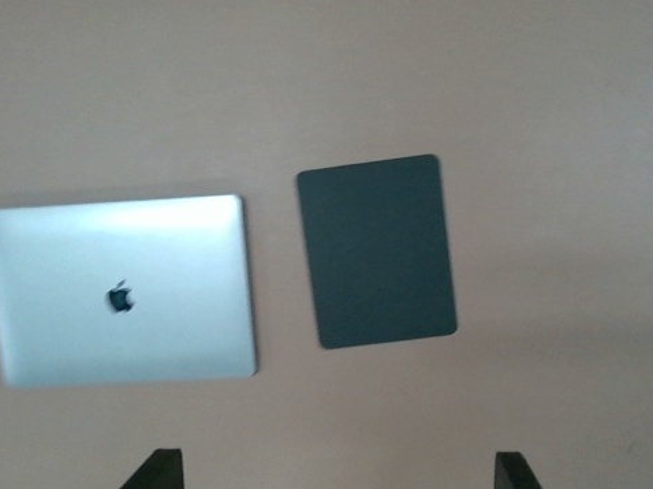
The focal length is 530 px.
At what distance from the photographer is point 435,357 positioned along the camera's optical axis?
2.003 feet

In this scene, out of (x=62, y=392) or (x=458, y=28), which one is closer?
(x=458, y=28)

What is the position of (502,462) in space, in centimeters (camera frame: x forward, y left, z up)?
(13.5, -4.7, -5.9)

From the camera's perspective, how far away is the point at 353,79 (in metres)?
0.598

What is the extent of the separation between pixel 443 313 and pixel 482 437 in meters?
0.162

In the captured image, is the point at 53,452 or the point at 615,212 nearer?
the point at 615,212

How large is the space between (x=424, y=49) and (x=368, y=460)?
483 millimetres

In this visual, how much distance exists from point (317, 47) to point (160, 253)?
0.956 ft

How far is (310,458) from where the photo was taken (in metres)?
0.634

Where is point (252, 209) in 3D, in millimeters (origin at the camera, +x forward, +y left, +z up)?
(619, 84, 39)

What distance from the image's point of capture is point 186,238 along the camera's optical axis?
24.41 inches

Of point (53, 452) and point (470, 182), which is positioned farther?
point (53, 452)

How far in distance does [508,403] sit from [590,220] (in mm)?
235

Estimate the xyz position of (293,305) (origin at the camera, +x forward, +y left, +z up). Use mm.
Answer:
(622, 38, -72)

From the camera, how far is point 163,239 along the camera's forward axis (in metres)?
0.623

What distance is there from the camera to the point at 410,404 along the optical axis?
2.026 feet

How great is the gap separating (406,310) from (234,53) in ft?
1.137

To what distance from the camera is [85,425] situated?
65.7cm

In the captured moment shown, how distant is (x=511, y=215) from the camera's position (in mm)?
591

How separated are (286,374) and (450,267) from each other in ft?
0.761

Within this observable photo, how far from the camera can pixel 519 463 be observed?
0.134 meters
